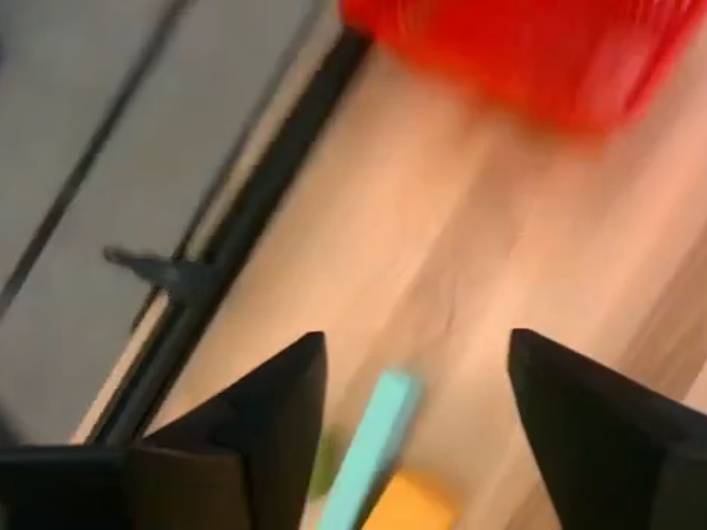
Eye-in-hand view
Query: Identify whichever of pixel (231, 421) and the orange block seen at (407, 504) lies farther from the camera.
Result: The orange block seen at (407, 504).
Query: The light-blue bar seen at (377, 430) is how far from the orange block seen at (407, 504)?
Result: About 4.2 cm.
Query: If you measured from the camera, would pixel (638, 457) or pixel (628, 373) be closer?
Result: Pixel (638, 457).
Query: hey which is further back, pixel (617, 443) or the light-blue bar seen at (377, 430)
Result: The light-blue bar seen at (377, 430).
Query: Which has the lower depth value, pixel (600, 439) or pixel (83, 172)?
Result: Pixel (600, 439).
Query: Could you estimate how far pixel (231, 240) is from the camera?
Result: About 27.4 cm.
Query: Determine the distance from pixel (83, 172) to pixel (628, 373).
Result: About 175.8 cm.
